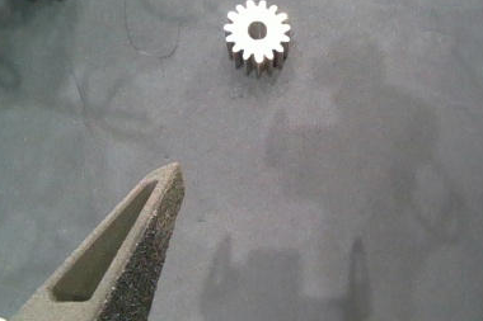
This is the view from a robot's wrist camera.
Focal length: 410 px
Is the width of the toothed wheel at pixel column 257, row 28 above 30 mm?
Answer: yes
